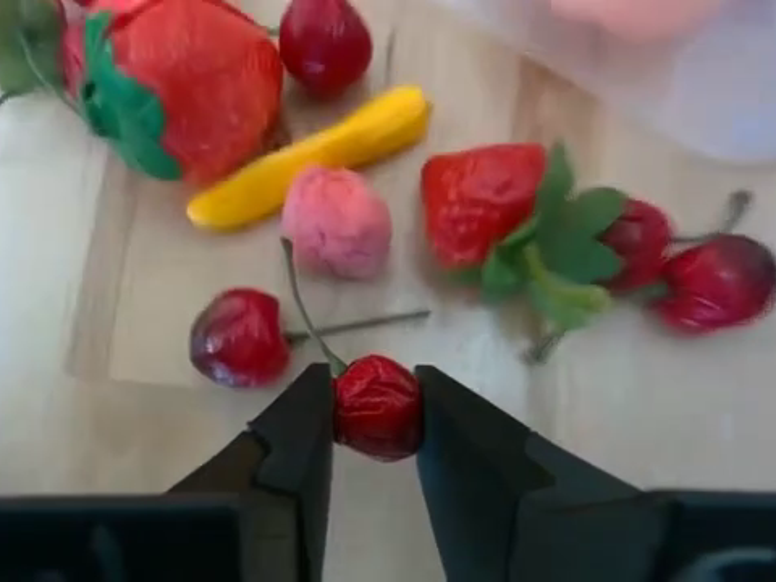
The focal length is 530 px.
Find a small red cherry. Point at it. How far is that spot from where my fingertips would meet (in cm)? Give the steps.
Where the fingertips would meet: at (371, 387), depth ≈ 11.0 cm
Small red cherry: at (379, 409), depth ≈ 9.5 cm
Forward = object depth - fingertip depth = 9.5 - 11.0 = -1.5 cm
Right of the fingertips ≈ 0.0 cm
Down from the fingertips ≈ 0.1 cm
Total distance = √(forward² + right² + down²) = √((-1.5)² + 0.0² + 0.1²) = 1.5 cm
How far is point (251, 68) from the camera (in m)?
0.117
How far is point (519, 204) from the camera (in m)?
0.104
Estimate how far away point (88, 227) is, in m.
0.143
